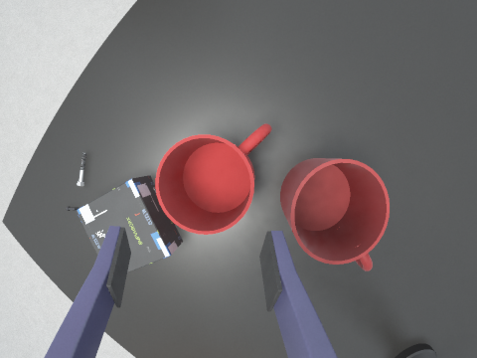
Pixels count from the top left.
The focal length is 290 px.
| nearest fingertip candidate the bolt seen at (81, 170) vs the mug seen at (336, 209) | The mug. |
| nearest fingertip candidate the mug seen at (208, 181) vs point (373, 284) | The mug seen at (208, 181). |
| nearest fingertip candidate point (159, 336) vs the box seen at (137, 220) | The box seen at (137, 220). |
